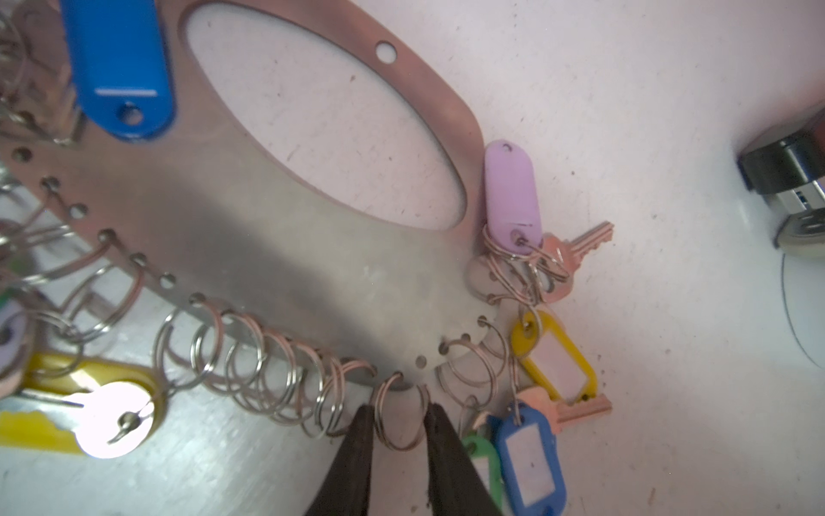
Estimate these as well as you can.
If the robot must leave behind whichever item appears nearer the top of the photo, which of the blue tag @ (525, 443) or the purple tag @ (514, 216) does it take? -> the blue tag
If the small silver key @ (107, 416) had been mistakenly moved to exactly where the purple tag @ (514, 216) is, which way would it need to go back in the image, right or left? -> left
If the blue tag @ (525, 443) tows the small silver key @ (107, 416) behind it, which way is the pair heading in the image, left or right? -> right
